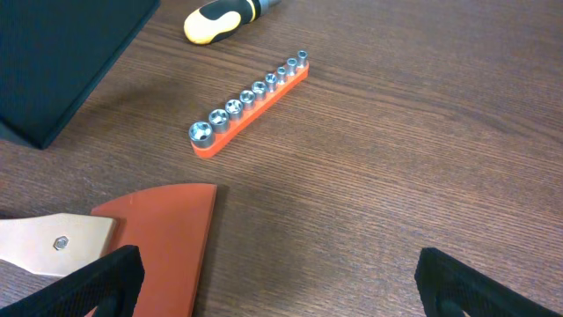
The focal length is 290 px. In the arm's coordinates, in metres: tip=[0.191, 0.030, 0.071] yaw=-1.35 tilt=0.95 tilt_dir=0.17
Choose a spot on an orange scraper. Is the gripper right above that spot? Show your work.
Orange scraper: at (163, 238)
Going straight down, the gripper lands at: (269, 287)
Gap right in the picture ~ -0.065 m
Gap up in the picture ~ 0.025 m
Picture right, in the arm's axes = (cos(yaw), sin(yaw)) = (cos(-1.35), sin(-1.35)) = (0.219, -0.976)
Picture up, in the arm's axes = (-sin(yaw), cos(yaw)) = (0.976, 0.219)
Move = gap right * picture right + gap up * picture up = -0.065 * (0.219, -0.976) + 0.025 * (0.976, 0.219) = (0.010, 0.069) m
Goal = tip + move = (0.191, 0.030) + (0.010, 0.069) = (0.201, 0.099) m
Length of the move = sqrt(0.010**2 + 0.069**2) = 0.070 m
Lined up (within 0.02 m)? 0.070 >= 0.02, so no
